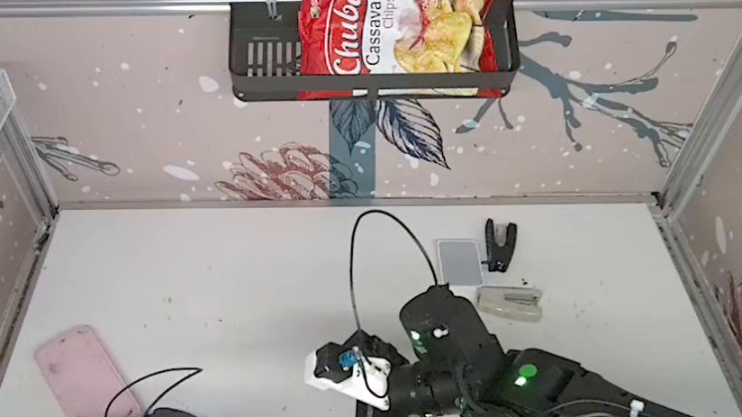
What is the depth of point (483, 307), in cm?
106.6
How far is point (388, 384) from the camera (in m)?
0.673
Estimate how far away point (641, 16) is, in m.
1.002
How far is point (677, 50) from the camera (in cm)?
104.3
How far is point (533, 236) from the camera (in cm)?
119.3
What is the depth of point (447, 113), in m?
1.151
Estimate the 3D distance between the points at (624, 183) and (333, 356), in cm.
86.3
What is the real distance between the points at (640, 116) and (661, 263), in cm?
26.0
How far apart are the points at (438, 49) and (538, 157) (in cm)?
41.0
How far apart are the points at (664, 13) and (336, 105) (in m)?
0.526
